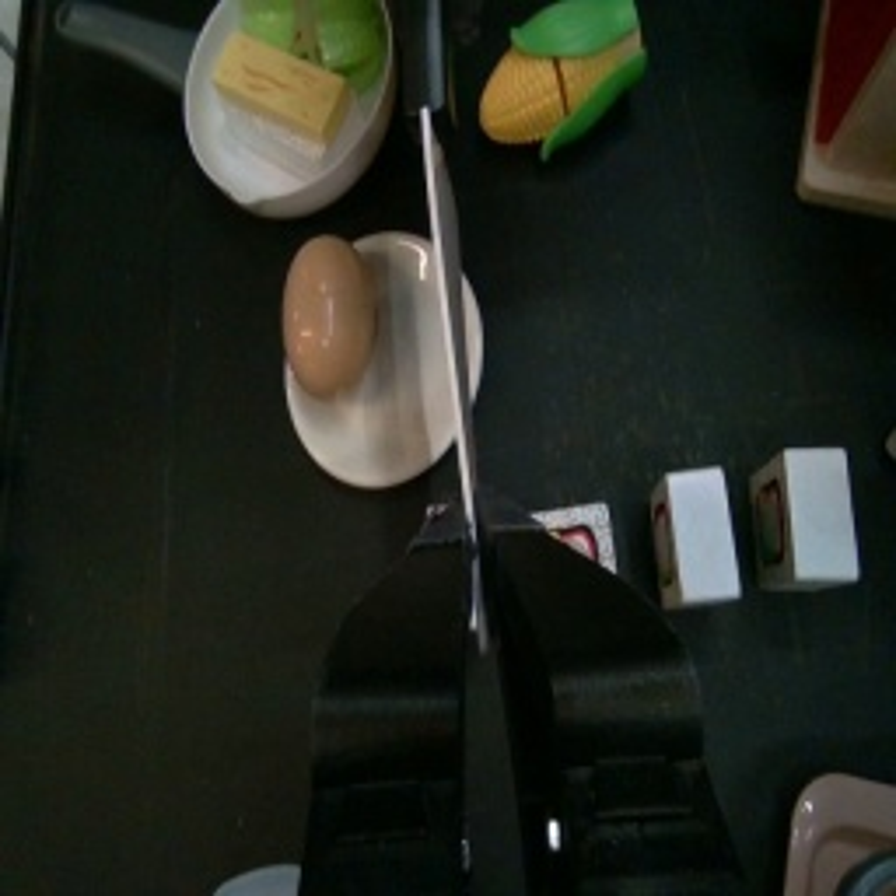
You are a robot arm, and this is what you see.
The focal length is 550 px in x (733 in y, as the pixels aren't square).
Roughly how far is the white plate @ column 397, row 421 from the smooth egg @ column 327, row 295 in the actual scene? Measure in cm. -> 5.9 centimetres
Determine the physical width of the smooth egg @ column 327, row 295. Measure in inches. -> 1.8 inches
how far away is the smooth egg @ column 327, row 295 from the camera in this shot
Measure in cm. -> 27.0 centimetres
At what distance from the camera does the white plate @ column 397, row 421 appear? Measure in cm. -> 28.9 centimetres
